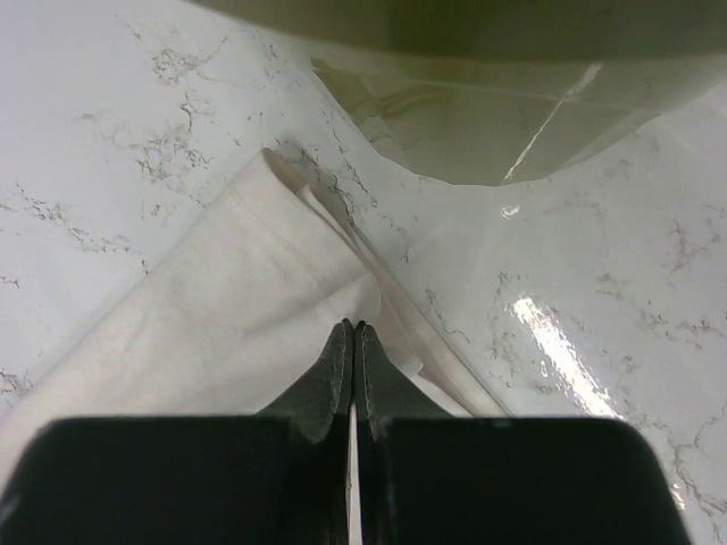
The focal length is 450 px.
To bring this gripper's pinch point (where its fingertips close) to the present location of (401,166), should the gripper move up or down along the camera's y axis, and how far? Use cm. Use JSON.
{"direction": "up", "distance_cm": 6.8}

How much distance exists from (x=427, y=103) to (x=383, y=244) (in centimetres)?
6.4

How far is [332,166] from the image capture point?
0.20 m

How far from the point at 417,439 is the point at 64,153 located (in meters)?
0.27

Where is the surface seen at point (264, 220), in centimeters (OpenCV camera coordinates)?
(-4.4, -2.4, 20.0)

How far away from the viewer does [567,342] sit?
18.0 centimetres

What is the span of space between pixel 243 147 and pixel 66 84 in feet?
0.37

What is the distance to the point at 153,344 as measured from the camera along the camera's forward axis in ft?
0.71

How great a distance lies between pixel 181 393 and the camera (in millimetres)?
216

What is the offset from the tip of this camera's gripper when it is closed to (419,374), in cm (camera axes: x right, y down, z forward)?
(2.7, 2.3, 4.4)

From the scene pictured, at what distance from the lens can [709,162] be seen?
16.7 cm

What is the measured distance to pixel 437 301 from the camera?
0.19 meters

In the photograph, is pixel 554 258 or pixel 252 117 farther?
pixel 252 117

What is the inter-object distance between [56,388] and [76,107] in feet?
0.49

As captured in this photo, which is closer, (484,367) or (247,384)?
(484,367)

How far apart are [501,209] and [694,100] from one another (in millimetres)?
81

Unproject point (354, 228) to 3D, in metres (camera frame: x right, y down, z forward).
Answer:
(-0.003, -0.020, 0.200)

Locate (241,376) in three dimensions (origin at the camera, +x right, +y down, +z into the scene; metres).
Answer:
(-0.057, 0.048, 0.209)

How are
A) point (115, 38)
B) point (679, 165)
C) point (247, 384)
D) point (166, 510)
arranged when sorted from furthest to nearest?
point (115, 38) → point (247, 384) → point (679, 165) → point (166, 510)

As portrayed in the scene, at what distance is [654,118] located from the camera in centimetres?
17.1

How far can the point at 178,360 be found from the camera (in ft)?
0.70

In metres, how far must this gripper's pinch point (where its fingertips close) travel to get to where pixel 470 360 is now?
0.07

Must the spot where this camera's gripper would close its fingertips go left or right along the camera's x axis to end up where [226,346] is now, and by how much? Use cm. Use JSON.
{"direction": "left", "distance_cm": 6.2}

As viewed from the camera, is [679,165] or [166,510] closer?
[166,510]

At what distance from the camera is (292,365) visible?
0.20 metres

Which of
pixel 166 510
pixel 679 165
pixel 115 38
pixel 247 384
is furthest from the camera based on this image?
pixel 115 38
